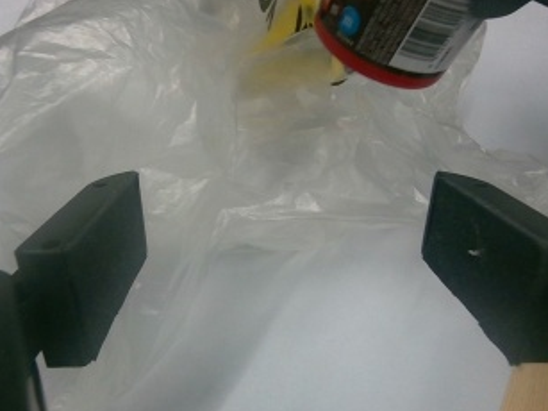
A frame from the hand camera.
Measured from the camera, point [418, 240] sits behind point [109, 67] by 6.2 in.
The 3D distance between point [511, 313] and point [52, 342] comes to 3.6 in.
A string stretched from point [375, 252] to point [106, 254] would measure 7.9 in.
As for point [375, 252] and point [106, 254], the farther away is point [375, 252].
